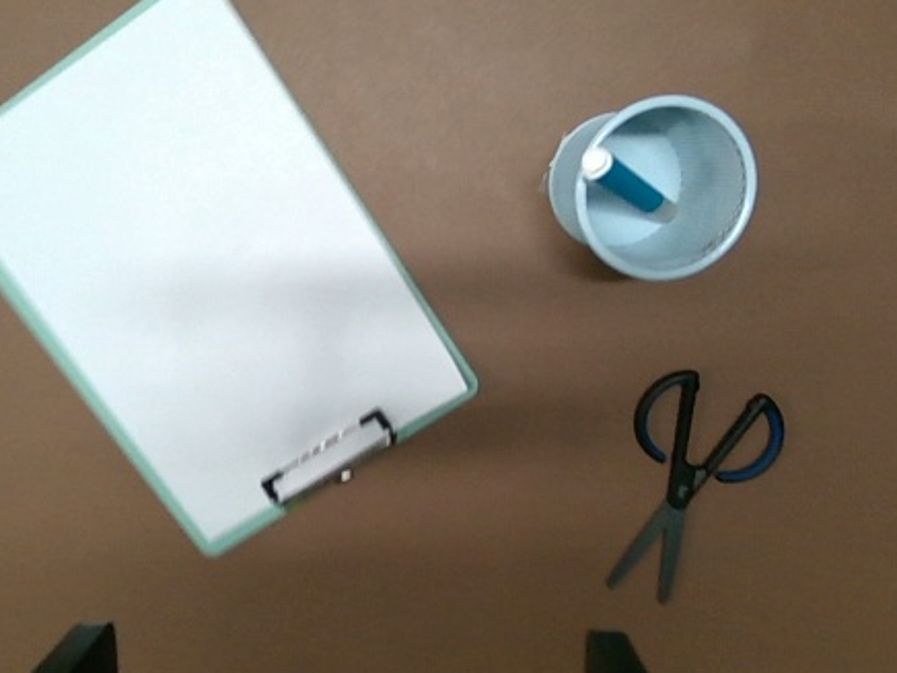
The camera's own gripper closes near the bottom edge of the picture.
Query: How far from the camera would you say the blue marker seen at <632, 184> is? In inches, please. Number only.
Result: 16.1
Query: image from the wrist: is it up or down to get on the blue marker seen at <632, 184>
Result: up
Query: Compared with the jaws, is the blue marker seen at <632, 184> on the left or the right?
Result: right
